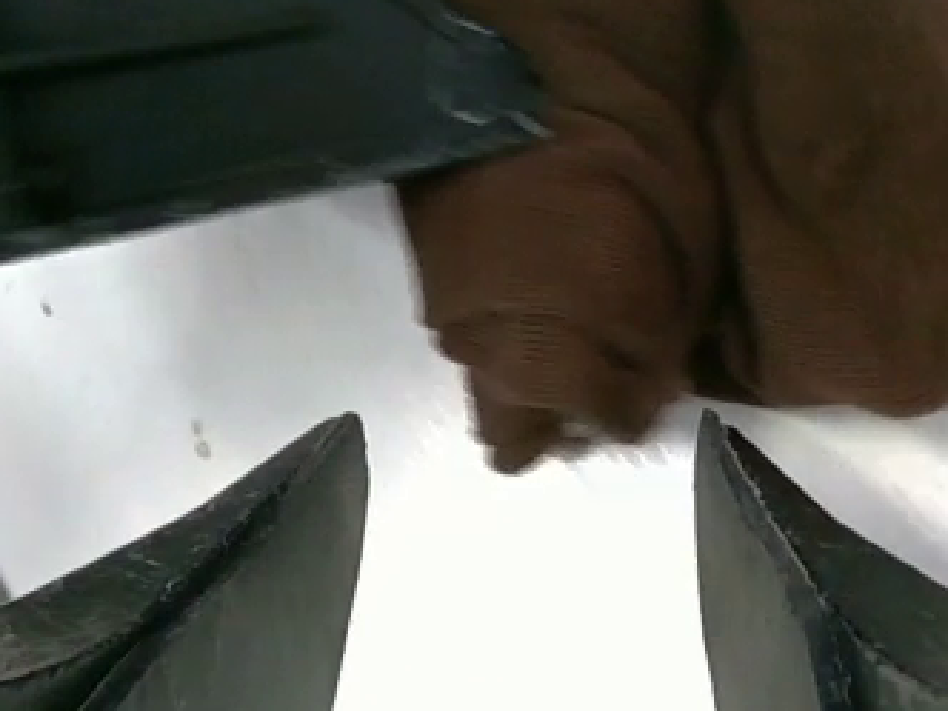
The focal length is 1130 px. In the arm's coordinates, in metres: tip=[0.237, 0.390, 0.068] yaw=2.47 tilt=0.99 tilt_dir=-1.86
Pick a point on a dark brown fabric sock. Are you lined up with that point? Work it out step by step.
Dark brown fabric sock: pixel (780, 201)
Spot straight below the gripper: (593, 438)
Gap right in the image ≈ 0.023 m
Gap up in the image ≈ 0.035 m
Image right, in the arm's axes = (cos(yaw), sin(yaw)) = (cos(2.47), sin(2.47)) = (-0.783, 0.622)
Image up, in the arm's axes = (-sin(yaw), cos(yaw)) = (-0.622, -0.783)
Move = gap right × image right + gap up × image up = 0.023 × (-0.783, 0.622) + 0.035 × (-0.622, -0.783) = (-0.040, -0.013) m
New position = tip + move = (0.237, 0.390) + (-0.040, -0.013) = (0.197, 0.377) m
Length of the move = √((-0.040)² + (-0.013)²) = 0.042 m
Lined up (within 0.02 m)? 0.042 ≥ 0.02, so no
